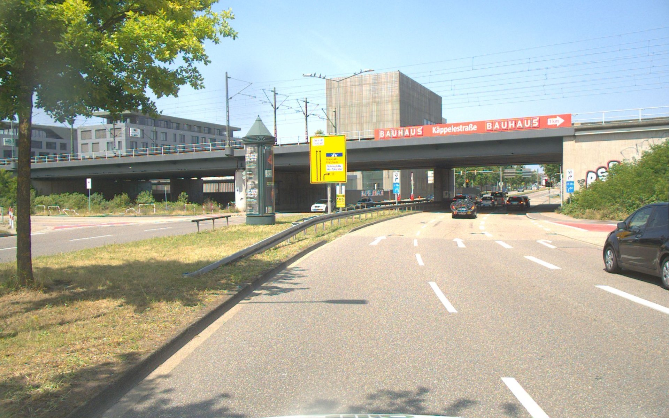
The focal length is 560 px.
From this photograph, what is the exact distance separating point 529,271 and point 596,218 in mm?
28211

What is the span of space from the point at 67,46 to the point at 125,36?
1024mm

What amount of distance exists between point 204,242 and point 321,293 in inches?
392

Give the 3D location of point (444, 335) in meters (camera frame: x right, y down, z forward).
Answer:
(1.21, 1.44, 6.51)

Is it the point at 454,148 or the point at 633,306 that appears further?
the point at 454,148

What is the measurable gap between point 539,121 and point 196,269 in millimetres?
41822

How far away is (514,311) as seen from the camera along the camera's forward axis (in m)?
8.05

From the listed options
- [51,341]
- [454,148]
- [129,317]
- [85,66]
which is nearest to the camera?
[51,341]

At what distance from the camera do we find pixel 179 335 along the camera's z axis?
19.1 ft

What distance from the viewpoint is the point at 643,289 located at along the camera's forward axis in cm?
1025

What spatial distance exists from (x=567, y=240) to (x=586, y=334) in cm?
1646

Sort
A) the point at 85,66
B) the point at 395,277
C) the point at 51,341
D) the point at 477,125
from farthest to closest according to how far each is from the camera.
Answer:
the point at 477,125
the point at 395,277
the point at 85,66
the point at 51,341

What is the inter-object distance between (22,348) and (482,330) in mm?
4996

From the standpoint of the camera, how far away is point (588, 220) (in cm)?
3687

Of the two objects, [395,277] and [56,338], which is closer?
[56,338]

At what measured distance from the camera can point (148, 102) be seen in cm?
1079

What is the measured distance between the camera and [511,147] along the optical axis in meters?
50.6

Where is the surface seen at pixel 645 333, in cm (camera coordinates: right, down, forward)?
(370, 148, 681)

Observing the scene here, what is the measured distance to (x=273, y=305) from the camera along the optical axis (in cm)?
832

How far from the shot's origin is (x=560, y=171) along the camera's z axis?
4552 cm

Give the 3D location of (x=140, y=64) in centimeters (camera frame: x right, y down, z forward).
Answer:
(-260, -176, 735)

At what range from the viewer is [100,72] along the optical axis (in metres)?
7.30

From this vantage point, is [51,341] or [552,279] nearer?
[51,341]
